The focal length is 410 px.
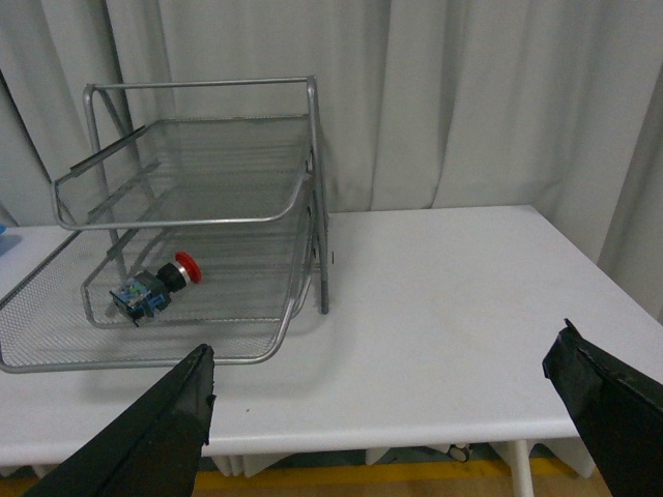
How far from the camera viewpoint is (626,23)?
55.4 cm

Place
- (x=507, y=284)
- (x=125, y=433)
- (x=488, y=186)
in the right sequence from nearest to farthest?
(x=125, y=433), (x=507, y=284), (x=488, y=186)

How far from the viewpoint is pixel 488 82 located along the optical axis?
61.6cm

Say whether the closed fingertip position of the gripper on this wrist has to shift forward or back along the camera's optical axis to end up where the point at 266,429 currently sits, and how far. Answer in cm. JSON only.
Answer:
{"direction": "forward", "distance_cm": 27.6}

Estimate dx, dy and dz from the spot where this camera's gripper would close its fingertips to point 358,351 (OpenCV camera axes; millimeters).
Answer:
(22, 87, 359)

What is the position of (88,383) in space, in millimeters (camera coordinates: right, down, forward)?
(-254, 136, 426)

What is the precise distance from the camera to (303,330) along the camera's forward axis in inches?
19.25

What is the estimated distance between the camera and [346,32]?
591 mm

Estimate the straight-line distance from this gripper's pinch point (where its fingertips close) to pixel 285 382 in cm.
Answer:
34.4

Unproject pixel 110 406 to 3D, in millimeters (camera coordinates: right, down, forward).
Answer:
(-217, 150, 401)

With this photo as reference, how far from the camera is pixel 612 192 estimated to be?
64.9 centimetres

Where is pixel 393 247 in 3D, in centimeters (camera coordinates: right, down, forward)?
(9.5, -0.9, 64.4)

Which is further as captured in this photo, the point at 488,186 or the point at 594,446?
the point at 488,186

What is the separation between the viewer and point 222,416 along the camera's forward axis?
0.388m

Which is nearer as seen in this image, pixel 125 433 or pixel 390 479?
pixel 125 433

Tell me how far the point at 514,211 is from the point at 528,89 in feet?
0.698

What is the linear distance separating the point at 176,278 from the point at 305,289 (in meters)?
0.133

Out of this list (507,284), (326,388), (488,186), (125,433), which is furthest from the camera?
(488,186)

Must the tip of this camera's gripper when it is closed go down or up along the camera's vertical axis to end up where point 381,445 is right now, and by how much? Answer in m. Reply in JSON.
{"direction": "down", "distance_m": 0.150}

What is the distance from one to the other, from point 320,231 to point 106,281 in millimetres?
255

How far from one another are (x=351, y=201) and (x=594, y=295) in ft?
1.318

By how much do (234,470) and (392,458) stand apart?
0.387 m

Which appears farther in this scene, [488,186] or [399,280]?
[488,186]

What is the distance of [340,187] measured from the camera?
0.732 m

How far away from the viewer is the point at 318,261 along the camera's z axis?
56.8 cm

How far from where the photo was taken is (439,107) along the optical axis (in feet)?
2.114

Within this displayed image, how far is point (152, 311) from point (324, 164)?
418mm
